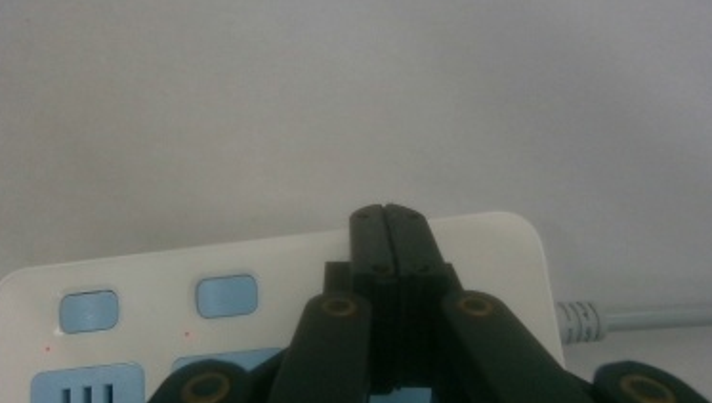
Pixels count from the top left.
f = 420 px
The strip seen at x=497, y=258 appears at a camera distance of 11.9 cm.
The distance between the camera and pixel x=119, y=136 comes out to 16.1 cm.
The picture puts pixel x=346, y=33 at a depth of 16.6 cm.
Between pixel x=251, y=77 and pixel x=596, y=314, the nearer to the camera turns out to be pixel x=596, y=314.
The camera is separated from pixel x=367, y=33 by 16.5 cm.
